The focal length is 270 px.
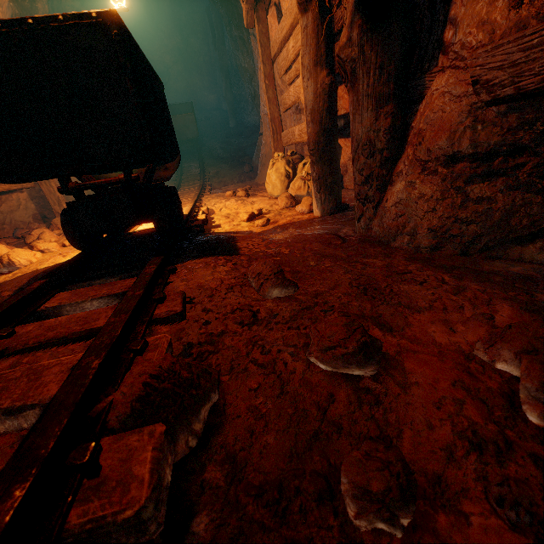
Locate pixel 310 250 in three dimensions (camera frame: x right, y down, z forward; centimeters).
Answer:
(28, -16, 198)

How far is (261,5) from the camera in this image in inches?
171

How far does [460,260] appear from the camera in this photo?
1.47 metres

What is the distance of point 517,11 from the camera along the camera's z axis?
3.78ft

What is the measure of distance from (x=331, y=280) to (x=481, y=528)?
1.07 metres

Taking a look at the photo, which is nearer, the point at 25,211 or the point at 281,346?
the point at 281,346

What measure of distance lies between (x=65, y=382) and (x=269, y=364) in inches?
25.0

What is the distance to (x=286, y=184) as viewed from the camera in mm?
4691

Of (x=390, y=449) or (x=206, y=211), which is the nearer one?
(x=390, y=449)

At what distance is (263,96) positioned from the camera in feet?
22.0

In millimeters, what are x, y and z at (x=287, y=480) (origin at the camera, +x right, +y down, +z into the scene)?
(43, 565, 737)

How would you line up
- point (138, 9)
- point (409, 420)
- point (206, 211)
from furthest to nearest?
point (138, 9), point (206, 211), point (409, 420)

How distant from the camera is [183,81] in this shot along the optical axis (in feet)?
45.0

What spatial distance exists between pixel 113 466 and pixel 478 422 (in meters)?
0.97

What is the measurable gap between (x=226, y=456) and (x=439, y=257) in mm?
1441

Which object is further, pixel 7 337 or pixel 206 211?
pixel 206 211

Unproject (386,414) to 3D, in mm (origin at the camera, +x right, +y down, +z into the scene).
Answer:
(356, 444, 848)

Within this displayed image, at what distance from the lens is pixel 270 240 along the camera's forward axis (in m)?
2.27

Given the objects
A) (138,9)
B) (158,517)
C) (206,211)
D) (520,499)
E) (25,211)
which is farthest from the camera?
(138,9)

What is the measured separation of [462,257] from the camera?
1.51m

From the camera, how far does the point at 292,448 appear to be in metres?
0.81

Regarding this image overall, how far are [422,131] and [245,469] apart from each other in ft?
6.07

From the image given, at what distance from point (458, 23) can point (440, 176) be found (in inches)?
28.8
